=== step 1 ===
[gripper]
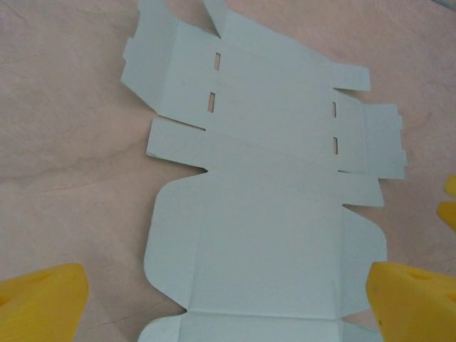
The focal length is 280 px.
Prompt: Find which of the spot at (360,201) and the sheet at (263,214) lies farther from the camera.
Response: The spot at (360,201).

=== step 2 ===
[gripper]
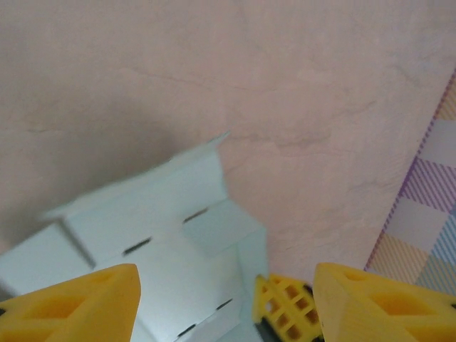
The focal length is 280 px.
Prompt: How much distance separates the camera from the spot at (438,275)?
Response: About 53.3 centimetres.

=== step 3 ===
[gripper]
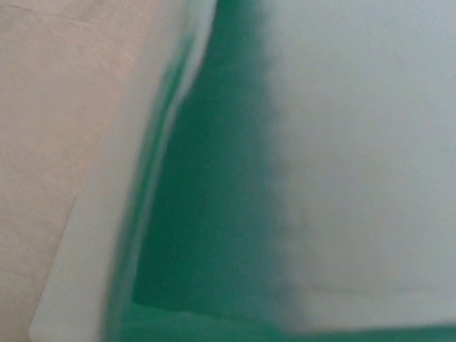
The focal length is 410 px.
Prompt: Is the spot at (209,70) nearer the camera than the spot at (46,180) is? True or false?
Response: False.

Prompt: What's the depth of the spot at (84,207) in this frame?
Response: About 12.5 centimetres.

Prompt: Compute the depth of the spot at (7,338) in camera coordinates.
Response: About 9.8 centimetres.

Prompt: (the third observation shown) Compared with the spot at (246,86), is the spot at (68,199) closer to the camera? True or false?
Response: True.

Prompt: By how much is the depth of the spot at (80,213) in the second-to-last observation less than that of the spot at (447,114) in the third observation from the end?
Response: 26.9 centimetres.

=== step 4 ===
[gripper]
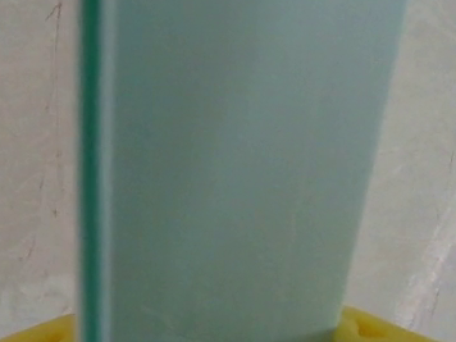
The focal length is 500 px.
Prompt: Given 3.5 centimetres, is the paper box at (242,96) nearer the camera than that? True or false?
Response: False.

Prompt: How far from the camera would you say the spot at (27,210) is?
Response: About 18.9 centimetres.

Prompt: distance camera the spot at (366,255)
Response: About 17.8 centimetres.

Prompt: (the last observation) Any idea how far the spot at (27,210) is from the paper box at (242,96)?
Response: About 14.9 centimetres.

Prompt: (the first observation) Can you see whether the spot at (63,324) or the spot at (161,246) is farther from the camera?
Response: The spot at (161,246).

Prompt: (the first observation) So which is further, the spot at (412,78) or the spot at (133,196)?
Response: The spot at (412,78).

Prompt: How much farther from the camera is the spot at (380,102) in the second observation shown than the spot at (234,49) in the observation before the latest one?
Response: 21.2 centimetres.

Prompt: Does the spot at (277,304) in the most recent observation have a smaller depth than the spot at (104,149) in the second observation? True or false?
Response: True.

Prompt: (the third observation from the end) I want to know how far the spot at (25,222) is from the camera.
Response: About 16.4 centimetres.

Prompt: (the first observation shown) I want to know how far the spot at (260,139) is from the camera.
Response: About 26.1 centimetres.

